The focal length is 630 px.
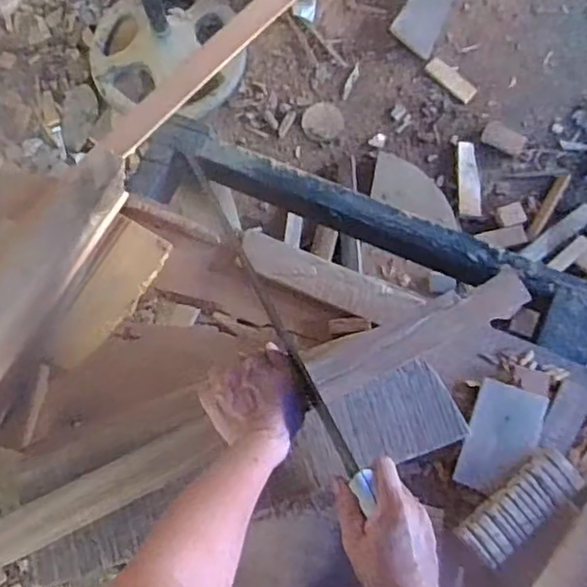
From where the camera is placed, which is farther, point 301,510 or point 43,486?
point 301,510

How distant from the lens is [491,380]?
2.291 ft

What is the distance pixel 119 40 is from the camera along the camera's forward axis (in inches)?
61.35

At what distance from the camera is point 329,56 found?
5.131 feet

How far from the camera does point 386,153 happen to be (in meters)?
1.490

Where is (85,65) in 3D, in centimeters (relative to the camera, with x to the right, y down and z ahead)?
(-53.9, -59.1, 157.7)

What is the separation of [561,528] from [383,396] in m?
0.225

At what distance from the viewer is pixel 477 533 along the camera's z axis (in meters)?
0.648

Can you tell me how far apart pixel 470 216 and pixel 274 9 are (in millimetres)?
801

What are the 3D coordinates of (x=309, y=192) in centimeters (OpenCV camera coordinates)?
(1.9, -12.9, 79.5)

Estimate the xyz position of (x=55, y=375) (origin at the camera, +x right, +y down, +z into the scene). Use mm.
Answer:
(-277, 95, 711)

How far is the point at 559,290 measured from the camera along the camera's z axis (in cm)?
75.2

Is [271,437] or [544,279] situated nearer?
[271,437]

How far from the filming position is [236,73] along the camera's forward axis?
5.073 feet

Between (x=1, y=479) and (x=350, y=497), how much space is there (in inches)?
15.59

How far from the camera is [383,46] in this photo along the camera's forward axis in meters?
1.574

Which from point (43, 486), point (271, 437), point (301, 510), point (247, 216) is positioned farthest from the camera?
point (247, 216)

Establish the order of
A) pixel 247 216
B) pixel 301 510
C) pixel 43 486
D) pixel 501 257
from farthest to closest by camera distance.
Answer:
pixel 247 216 → pixel 501 257 → pixel 301 510 → pixel 43 486

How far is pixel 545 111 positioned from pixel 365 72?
43.6cm

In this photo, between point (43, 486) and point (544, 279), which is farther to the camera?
point (544, 279)

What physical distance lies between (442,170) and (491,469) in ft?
3.213

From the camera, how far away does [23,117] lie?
156.6 centimetres

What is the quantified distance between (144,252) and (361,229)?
273 millimetres
